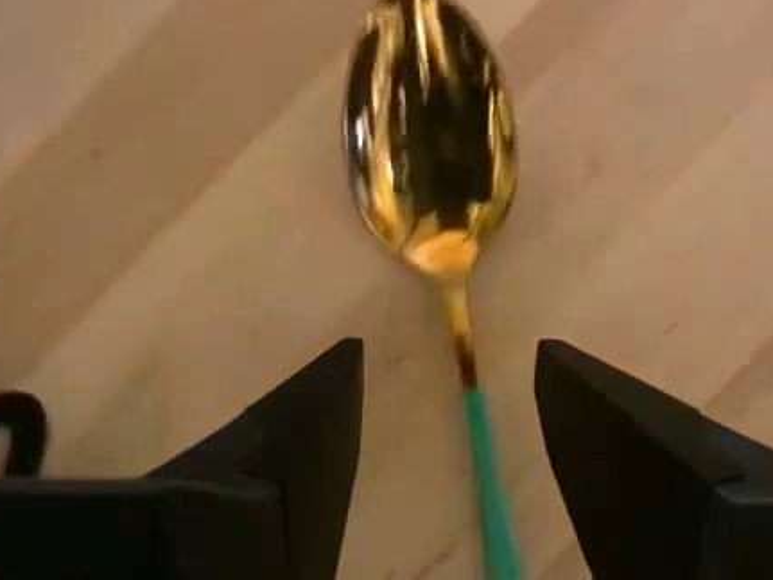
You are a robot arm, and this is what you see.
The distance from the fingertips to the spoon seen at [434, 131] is 0.05 m.
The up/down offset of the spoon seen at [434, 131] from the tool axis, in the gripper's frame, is 0.04 m up.
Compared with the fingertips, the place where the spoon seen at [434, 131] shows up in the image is higher.
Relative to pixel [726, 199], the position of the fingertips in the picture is lower.
